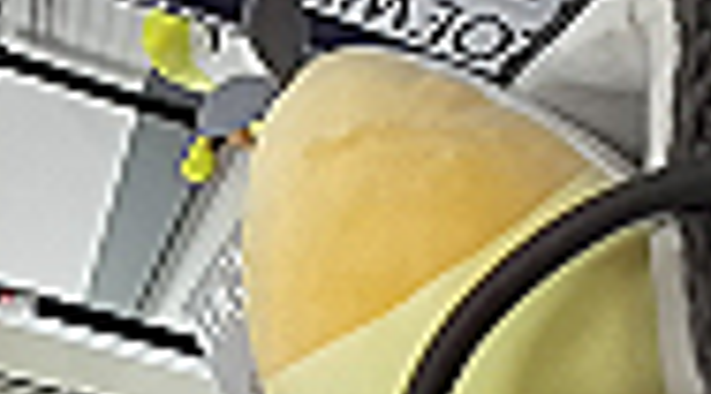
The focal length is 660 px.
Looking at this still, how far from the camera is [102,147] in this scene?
105.3cm

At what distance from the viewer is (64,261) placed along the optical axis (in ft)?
4.514

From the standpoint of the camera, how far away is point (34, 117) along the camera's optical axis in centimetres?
100.1

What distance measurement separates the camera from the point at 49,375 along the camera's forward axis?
2398 millimetres

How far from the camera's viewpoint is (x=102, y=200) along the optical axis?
1182mm

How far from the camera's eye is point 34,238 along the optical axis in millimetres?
1307

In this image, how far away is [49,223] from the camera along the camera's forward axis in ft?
4.119

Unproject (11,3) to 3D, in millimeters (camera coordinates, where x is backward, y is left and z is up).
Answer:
(-827, 453, 254)

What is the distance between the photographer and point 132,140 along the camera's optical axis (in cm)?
104.6

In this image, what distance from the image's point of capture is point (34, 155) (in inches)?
42.39

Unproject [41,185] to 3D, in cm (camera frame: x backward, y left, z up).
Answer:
(-114.6, 56.8, 2.0)
